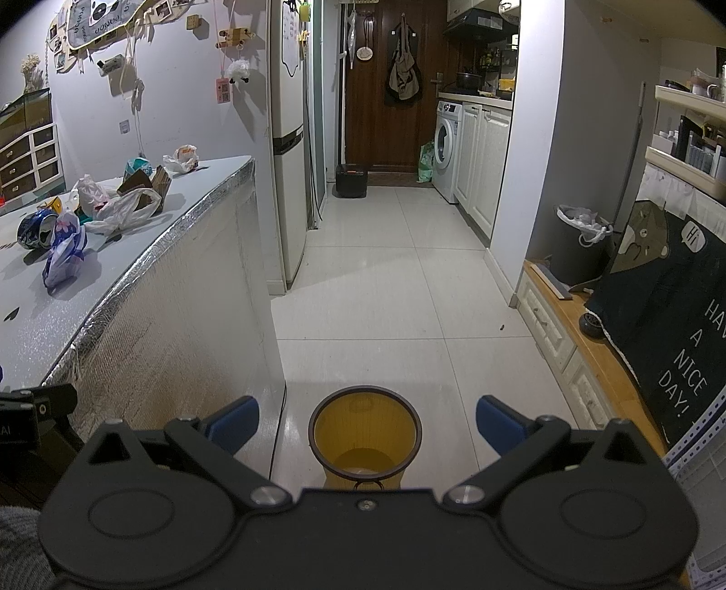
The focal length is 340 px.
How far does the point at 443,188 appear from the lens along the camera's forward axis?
2.716m

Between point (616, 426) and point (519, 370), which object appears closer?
point (616, 426)

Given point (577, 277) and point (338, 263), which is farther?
point (338, 263)

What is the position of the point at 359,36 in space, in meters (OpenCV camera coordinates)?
(-0.112, -2.586, 2.339)

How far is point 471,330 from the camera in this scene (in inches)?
55.20

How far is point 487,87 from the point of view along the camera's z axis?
2525 millimetres

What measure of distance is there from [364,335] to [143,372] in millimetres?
1076

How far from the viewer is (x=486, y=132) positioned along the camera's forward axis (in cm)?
174.1

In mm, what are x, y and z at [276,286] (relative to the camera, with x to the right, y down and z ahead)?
(-443, -136, 1531)

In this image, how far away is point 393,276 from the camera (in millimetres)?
1720

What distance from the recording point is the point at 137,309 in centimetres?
29.5

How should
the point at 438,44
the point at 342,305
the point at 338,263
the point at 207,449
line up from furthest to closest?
the point at 438,44
the point at 338,263
the point at 342,305
the point at 207,449

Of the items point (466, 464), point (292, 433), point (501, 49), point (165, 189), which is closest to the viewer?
point (165, 189)

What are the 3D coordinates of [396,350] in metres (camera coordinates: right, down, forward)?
(0.097, 0.133, 1.301)

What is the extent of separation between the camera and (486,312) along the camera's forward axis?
1.505 meters

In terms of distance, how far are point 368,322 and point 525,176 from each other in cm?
96.9

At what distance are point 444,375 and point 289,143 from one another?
1143mm

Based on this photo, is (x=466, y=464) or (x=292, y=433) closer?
(x=466, y=464)

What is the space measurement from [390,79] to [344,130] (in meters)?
0.691

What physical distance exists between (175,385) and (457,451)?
0.834 m

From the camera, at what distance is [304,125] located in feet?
5.135

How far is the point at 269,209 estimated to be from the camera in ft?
4.281

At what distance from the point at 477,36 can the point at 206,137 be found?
101.99 inches
